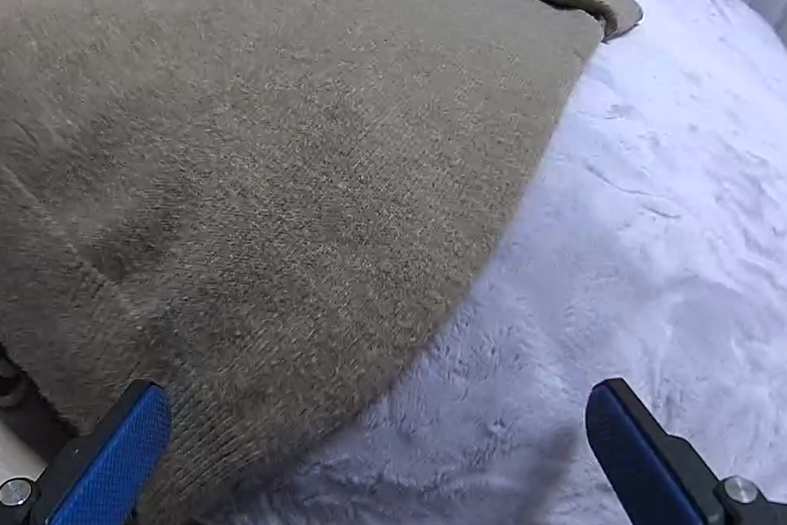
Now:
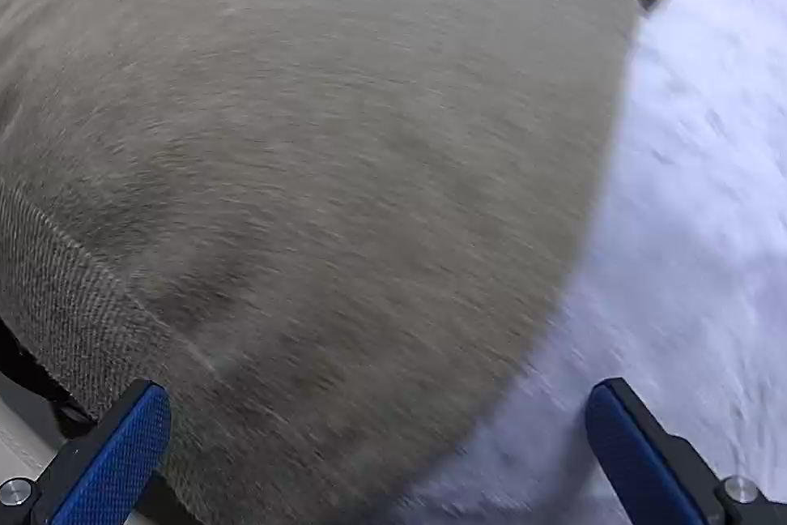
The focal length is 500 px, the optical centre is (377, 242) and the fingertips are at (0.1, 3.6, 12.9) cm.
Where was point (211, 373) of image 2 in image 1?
[133, 321]
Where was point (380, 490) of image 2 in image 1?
[278, 450]
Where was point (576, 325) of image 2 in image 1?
[487, 313]
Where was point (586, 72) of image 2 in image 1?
[533, 82]
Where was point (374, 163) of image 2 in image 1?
[311, 134]
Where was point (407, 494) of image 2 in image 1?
[304, 460]
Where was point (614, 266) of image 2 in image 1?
[529, 263]
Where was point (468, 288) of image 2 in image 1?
[384, 261]
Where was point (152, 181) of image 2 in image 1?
[102, 131]
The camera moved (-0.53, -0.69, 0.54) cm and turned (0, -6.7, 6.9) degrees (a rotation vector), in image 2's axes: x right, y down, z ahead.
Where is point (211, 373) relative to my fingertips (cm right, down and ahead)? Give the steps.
Same point in image 1: (133, 321)
Lens distortion: large, but it mostly cancels out here
With the camera's turn undone = (133, 321) rotated by (0, 6.7, -6.9) degrees = (212, 341)
Shift in y = 341 - 373 = -32 px
Pixels from centre = 341 - 242 = 99 px
Depth = (focal length * move down - pixels from centre * move ahead) / shift = (500 * (-0.69) - 99 * 0.54) / (-32) = (-345 - 53.46) / (-32) = -398.46 / (-32) = 12.5 cm
Right of the camera ~ -4.4 cm
Down from the camera ~ 3.4 cm
From the fingertips = (right, down, depth) - fingertips = (-4.4, 3.4, 12.5) - (0.1, 3.6, 12.9) = (-4.5, -0.2, -0.4) cm
If I closed now, would that point be between the fingertips? maybe
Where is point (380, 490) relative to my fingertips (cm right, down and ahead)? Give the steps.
Same point in image 1: (278, 450)
Lens distortion: too large to triangulate
Depth ~ 11.6 cm
Right of the camera ~ 0.1 cm
Down from the camera ~ 6.3 cm
From the fingertips = (right, down, depth) - fingertips = (0.1, 6.3, 11.6) - (0.1, 3.6, 12.9) = (0.0, 2.7, -1.3) cm
If I closed now, would that point be between the fingertips? no
